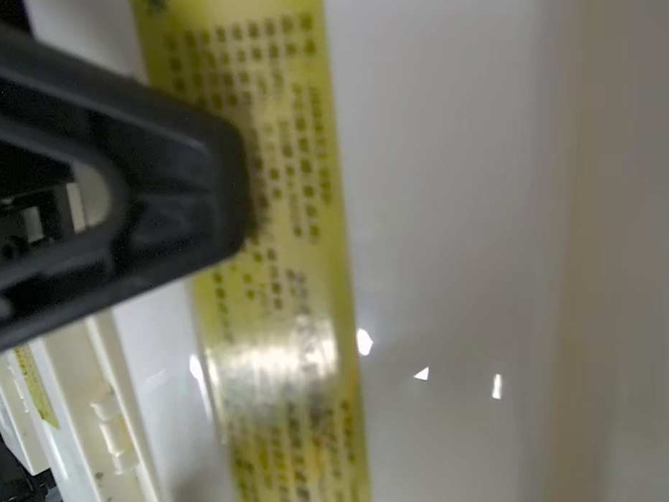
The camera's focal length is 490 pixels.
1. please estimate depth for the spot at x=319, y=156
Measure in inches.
about 2 inches
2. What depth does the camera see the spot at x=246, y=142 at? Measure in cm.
about 6 centimetres
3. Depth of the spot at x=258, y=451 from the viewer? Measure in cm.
about 8 centimetres
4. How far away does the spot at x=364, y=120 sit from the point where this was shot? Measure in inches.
about 2 inches
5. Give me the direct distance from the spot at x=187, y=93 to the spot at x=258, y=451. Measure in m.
about 0.05 metres
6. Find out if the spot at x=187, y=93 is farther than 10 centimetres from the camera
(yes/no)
no
